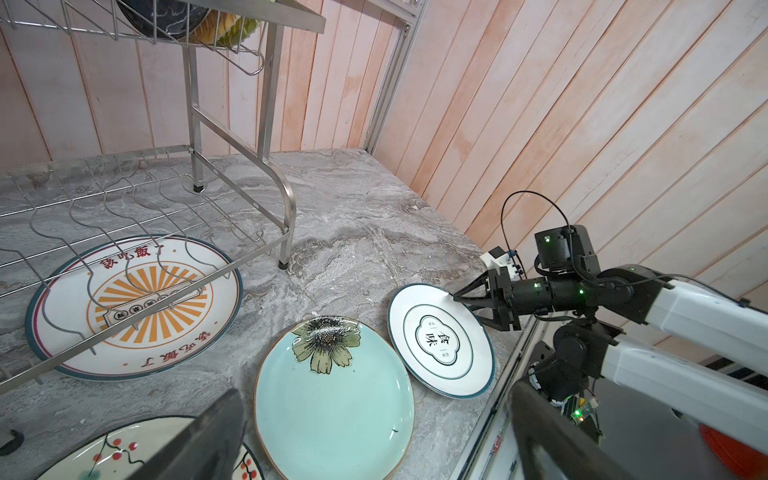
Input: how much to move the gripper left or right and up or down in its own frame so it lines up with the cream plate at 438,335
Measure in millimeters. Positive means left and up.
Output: (-106, -251)
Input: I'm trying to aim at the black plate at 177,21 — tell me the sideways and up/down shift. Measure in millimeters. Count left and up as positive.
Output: (150, 138)
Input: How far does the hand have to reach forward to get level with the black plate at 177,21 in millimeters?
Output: 189
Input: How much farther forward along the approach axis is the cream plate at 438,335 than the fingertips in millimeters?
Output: 285
